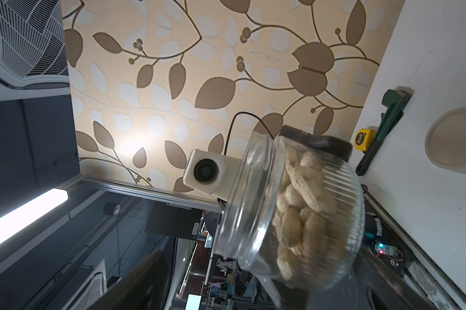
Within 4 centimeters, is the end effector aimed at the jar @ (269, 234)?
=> yes
